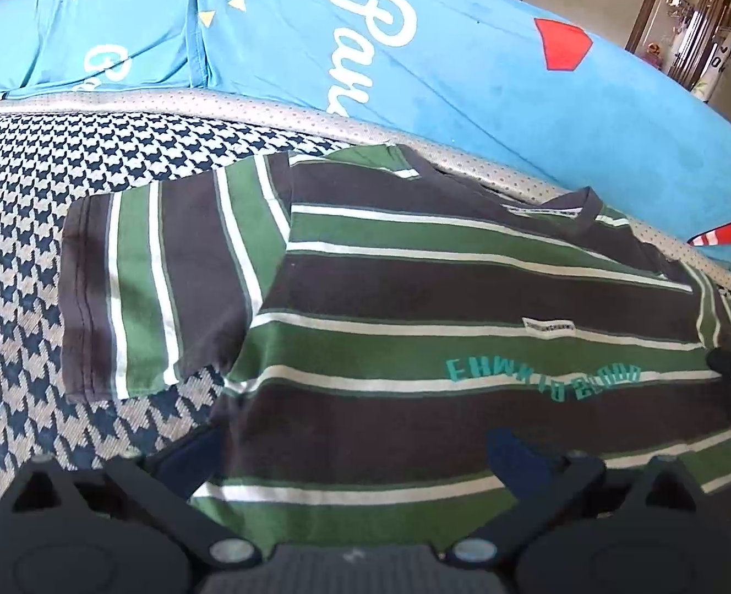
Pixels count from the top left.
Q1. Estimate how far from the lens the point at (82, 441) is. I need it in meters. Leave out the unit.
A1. 0.15

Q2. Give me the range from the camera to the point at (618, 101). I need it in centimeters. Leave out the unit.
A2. 30

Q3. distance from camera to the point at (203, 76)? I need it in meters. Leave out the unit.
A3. 0.34

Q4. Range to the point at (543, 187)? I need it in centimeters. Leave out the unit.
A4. 34

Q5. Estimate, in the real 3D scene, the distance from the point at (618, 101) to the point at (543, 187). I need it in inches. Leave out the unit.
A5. 5

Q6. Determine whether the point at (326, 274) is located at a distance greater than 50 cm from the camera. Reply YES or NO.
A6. NO

